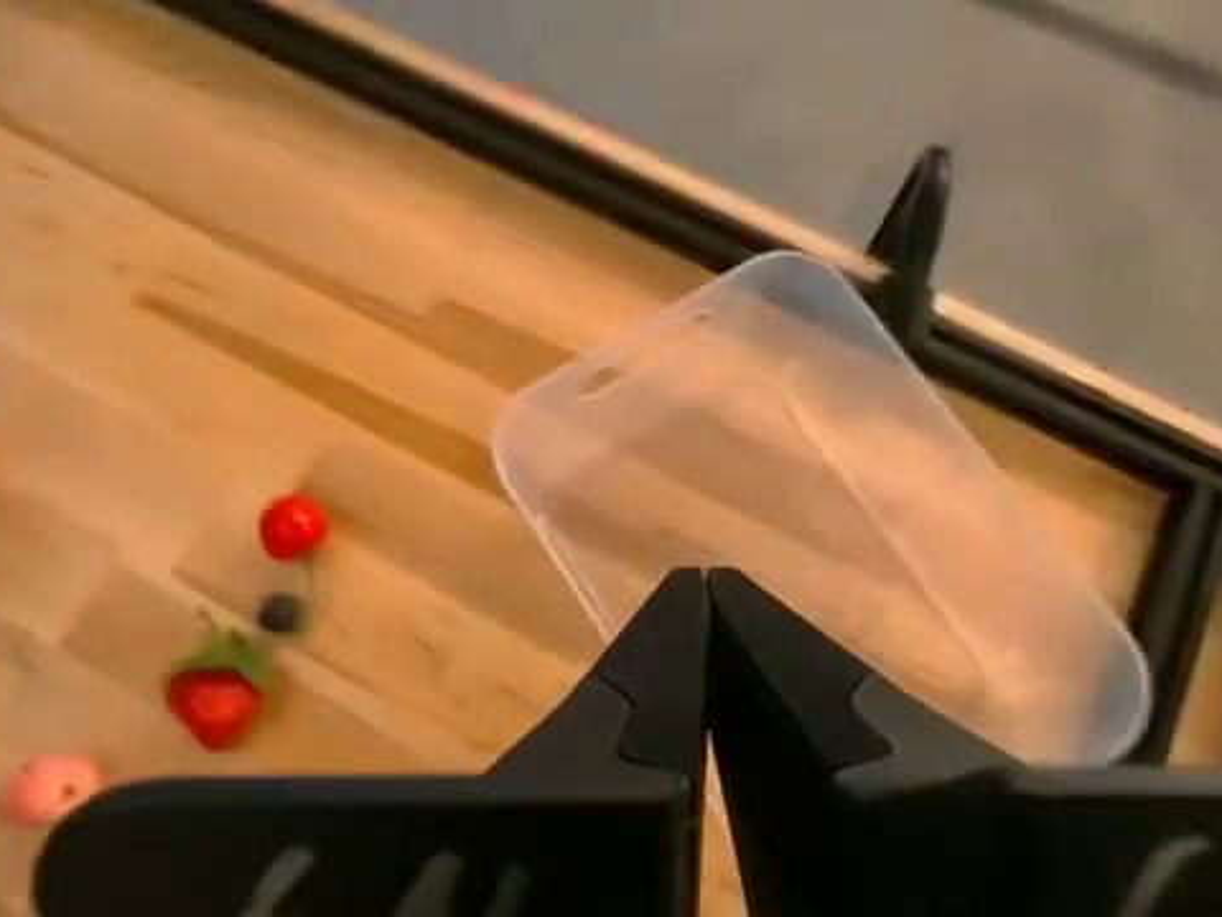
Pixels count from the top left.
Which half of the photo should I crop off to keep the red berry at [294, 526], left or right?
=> Right
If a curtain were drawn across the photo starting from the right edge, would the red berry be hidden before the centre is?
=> No
